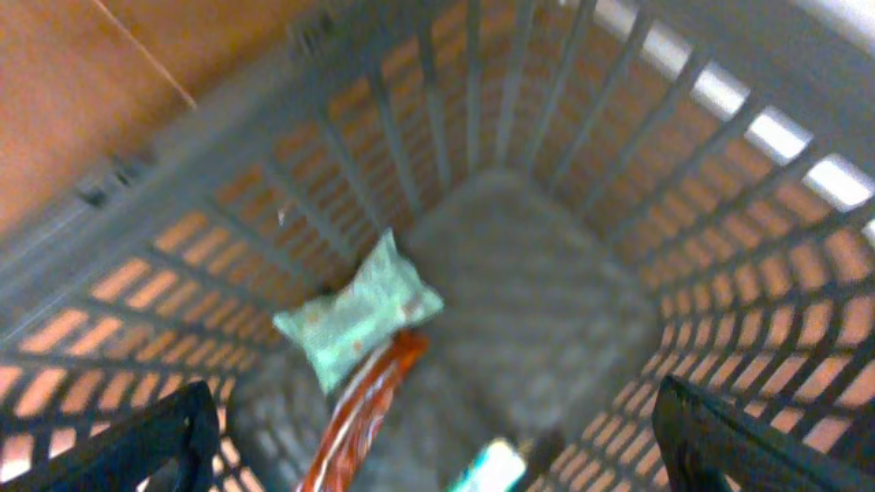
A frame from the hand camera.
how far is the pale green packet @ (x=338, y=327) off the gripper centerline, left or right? It's 0.081 metres left.
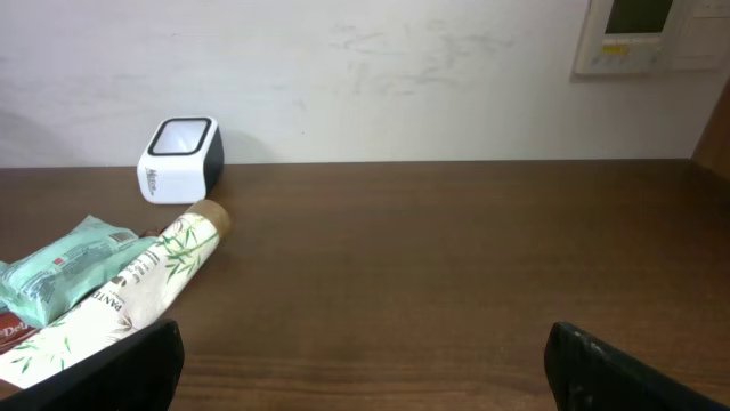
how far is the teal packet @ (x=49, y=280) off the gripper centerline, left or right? It's 0.245 metres left.
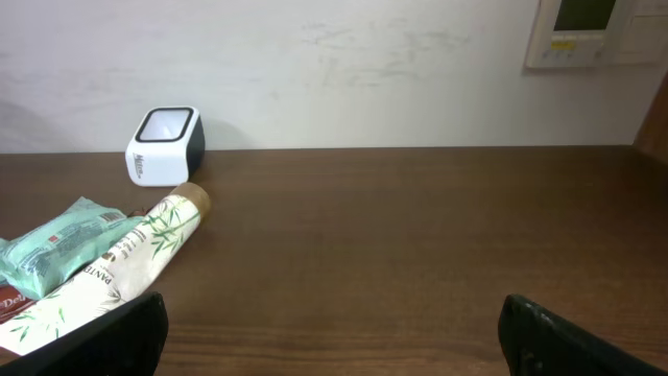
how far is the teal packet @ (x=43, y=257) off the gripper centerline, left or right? It's 0.246 metres left.
